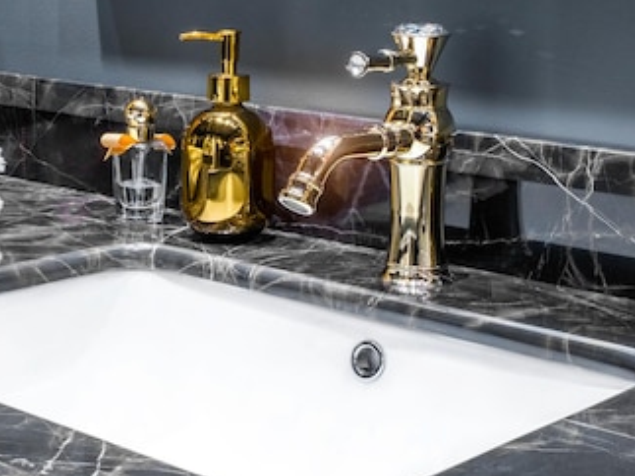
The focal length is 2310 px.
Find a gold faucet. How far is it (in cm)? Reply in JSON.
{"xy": [405, 156], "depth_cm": 171.1}
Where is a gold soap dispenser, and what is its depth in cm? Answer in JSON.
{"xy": [227, 154], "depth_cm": 184.4}
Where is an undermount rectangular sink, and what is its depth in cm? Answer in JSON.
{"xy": [242, 364], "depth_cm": 177.1}
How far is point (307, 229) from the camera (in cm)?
189.6
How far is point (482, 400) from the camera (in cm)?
164.0
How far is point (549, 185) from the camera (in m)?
1.73
